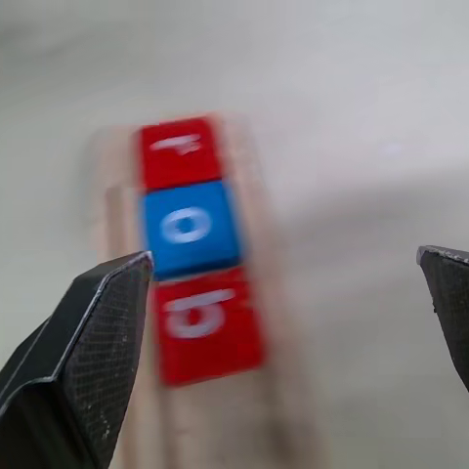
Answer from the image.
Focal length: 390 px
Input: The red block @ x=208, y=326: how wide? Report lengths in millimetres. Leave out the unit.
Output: 30
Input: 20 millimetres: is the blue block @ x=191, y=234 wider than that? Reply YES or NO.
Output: YES
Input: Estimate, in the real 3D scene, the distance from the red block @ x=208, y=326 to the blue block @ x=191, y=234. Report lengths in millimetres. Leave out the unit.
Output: 33
